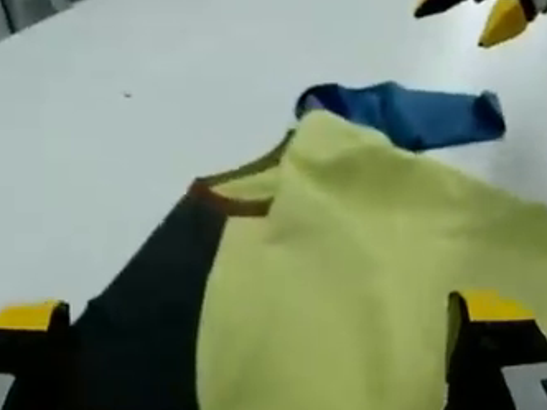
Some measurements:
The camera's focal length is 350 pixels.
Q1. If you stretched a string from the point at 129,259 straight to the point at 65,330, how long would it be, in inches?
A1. Around 7.3 in.

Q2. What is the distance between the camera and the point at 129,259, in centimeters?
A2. Around 26.7 cm.

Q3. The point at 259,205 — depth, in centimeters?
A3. Around 30.1 cm.

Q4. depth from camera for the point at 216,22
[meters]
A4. Around 0.588 m.

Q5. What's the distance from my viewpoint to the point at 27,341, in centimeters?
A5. Around 7.1 cm.

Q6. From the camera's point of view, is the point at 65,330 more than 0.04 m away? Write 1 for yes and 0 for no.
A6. 1

